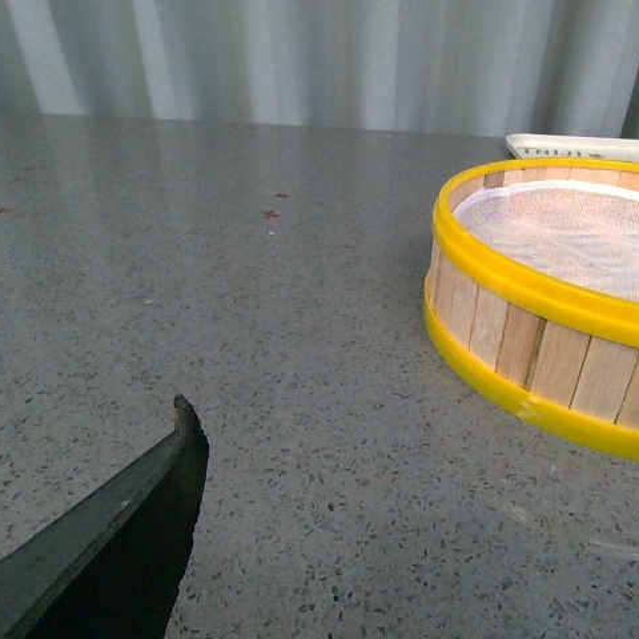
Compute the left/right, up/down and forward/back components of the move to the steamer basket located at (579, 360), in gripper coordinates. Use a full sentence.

Measured from the fingertips in gripper coordinates, the steamer basket located at (579, 360) lies 7.0 centimetres to the right, 4.4 centimetres down and 9.4 centimetres forward.

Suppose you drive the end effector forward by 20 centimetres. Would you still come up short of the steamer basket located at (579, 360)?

No.

